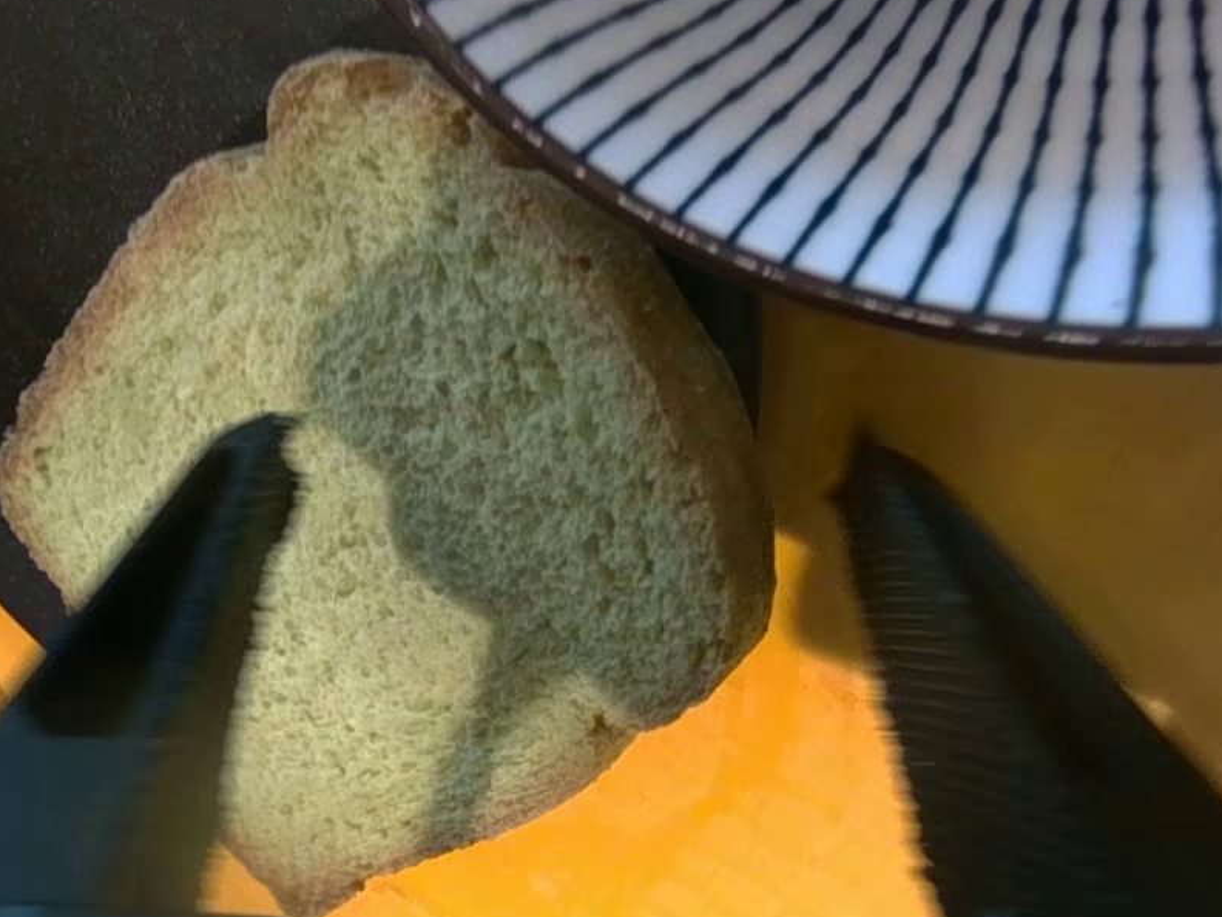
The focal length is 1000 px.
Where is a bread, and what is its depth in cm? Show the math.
Location: (366, 281)
Edges: (185, 171), (593, 777)
Size in pixels = √((593 − 185)² + (777 − 171)²) = 731 px
Physical size ≈ 10.1 cm
Depth = focal length × physical size ÷ size in pixels = 1000 × 10.1 ÷ 731 = 13.8 cm
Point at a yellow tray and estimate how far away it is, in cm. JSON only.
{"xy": [1216, 502], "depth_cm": 11.1}
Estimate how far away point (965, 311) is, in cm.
6.1
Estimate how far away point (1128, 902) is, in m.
0.068
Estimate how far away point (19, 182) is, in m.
0.162
